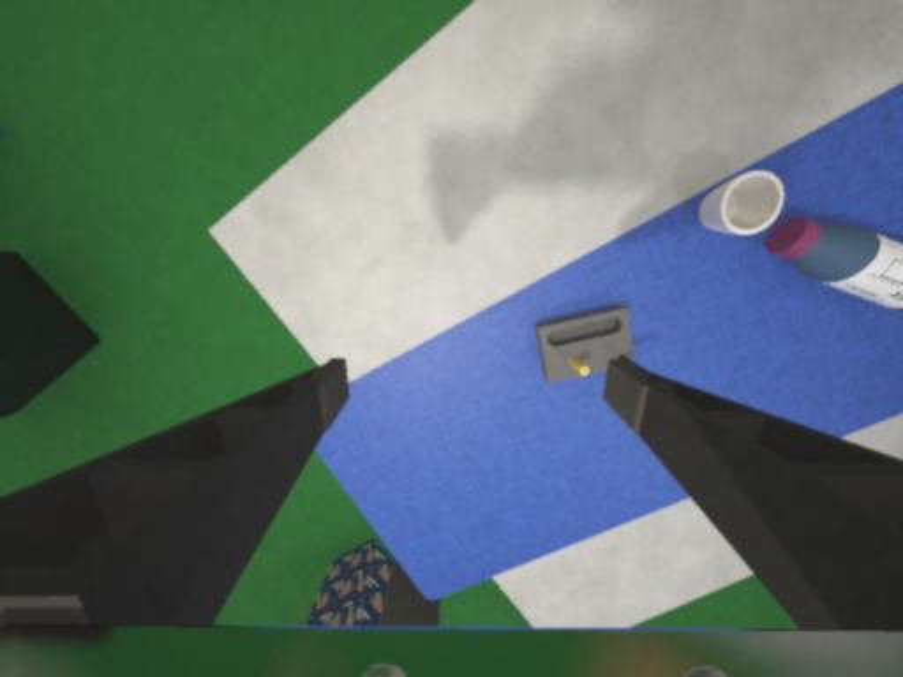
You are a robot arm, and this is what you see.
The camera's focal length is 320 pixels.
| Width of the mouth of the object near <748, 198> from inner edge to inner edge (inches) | 1.5 |
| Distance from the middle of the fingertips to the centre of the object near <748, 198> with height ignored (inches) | 9.2 |
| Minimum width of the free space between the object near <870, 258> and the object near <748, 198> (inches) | 0.9 |
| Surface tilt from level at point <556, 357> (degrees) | 0 |
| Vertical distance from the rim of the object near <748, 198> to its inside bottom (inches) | 1.2 |
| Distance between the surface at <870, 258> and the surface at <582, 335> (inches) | 8.3 |
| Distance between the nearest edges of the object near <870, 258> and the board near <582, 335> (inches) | 4.7 |
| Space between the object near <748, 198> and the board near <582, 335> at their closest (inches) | 3.5 |
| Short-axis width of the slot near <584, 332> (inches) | 0.6 |
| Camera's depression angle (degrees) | 76 |
